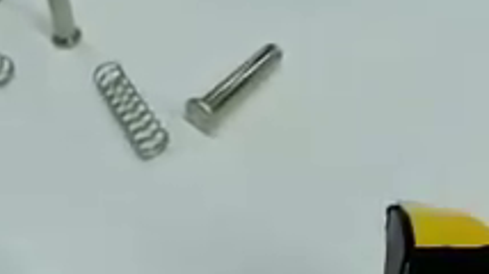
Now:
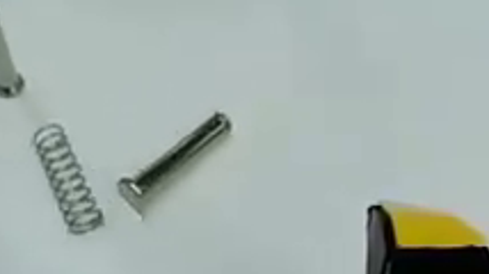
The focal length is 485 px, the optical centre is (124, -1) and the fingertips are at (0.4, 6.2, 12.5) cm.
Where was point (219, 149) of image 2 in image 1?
[274, 75]
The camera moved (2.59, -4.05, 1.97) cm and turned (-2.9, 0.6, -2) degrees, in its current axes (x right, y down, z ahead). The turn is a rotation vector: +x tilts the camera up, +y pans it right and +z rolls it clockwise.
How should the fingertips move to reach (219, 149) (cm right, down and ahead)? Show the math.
Same point in image 1: (274, 75)
Lens distortion: small
Without the rotation = (274, 75) rotated by (2.9, -0.6, 2) degrees = (265, 55)
Parallax in y = 55 − 149 = -94 px
Pixels from centre = 55 − (-1) = 56 px
Depth = (focal length × move down − pixels from centre × move ahead) ÷ parallax = (485 × (-4.05) − 56 × 1.97) ÷ (-94) = (-1964.25 − 110.32) ÷ (-94) = -2074.57 ÷ (-94) = 22.1 cm
Right of the camera ≈ 4.5 cm
Down from the camera ≈ 7.1 cm
From the fingertips = (right, down, depth) − fingertips = (4.5, 7.1, 22.1) − (0.4, 6.2, 12.5) = (4.1, 0.9, 9.6) cm
Between the fingers? no
